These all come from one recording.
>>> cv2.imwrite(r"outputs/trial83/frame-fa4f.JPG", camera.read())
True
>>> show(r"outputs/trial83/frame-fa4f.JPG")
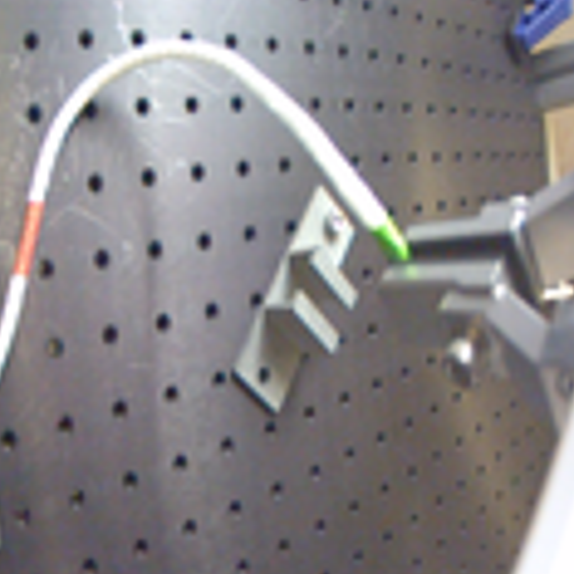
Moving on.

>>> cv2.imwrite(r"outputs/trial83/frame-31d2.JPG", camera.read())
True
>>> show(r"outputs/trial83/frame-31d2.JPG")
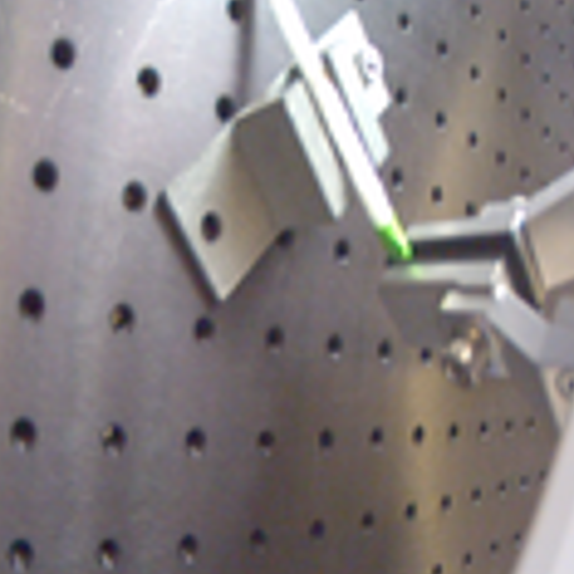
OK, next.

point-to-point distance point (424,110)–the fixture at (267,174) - 87 millimetres
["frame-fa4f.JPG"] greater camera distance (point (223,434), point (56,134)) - point (223,434)
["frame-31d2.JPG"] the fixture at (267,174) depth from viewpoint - 147 millimetres
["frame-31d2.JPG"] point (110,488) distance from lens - 131 millimetres
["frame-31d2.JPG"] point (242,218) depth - 150 millimetres
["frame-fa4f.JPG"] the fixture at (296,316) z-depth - 235 millimetres
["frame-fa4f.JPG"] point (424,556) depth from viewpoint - 322 millimetres
